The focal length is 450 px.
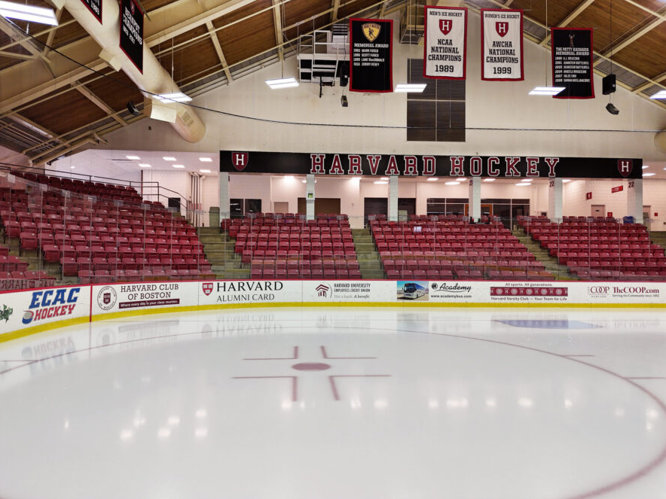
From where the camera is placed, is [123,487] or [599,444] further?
[599,444]

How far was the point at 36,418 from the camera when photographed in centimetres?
426

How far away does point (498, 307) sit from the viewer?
15.0 meters

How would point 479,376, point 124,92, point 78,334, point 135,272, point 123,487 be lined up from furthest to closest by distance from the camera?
point 124,92 > point 135,272 > point 78,334 > point 479,376 > point 123,487

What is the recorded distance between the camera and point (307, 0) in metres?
16.5

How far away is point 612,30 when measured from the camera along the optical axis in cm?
1820

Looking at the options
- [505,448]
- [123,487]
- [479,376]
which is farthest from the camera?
[479,376]

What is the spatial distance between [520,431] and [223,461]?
254 cm

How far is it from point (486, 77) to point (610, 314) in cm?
787

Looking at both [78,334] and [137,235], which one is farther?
[137,235]

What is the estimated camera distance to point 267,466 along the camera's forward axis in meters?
3.27

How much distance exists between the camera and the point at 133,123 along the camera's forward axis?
20245mm

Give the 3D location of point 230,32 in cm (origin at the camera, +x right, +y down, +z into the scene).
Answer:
(-367, -781, 1632)

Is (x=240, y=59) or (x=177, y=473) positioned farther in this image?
(x=240, y=59)

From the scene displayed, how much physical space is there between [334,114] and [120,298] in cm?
1362

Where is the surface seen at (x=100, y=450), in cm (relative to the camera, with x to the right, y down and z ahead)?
(-181, 156, 353)

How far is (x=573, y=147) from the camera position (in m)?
22.1

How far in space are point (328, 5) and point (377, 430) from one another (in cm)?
1802

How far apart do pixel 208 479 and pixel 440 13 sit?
38.5ft

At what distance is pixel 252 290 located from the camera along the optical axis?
1470 centimetres

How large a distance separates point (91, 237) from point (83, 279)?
1654mm

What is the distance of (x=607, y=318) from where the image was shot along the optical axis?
1226 cm

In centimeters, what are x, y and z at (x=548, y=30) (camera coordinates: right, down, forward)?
(974, -989, 2046)
